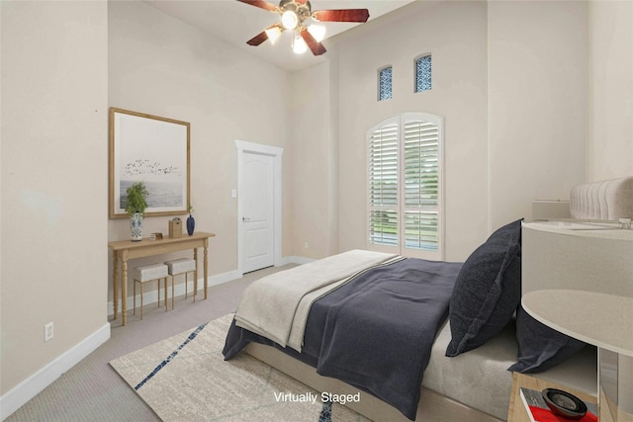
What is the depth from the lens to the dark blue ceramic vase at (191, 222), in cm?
356.2
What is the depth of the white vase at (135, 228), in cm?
307.2
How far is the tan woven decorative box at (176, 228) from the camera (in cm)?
340.6
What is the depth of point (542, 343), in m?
1.16
